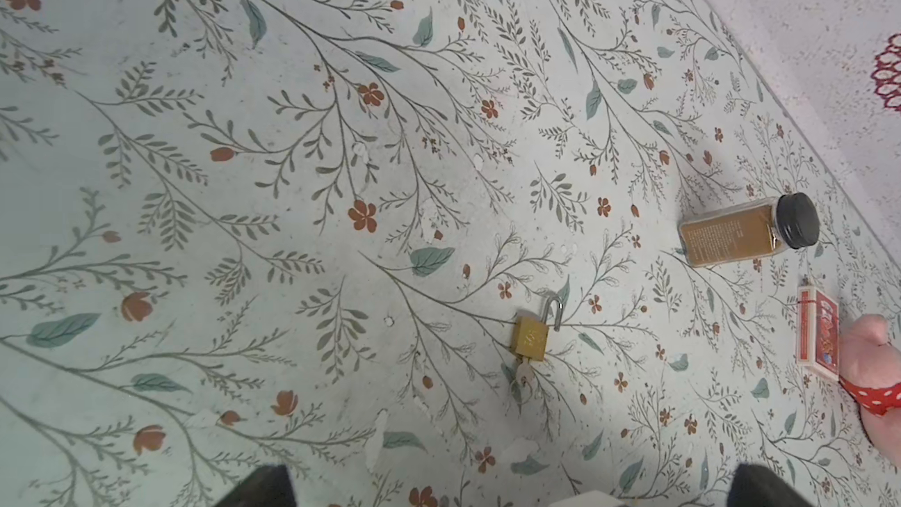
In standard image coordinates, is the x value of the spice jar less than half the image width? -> no
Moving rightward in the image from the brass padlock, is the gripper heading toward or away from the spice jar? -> toward
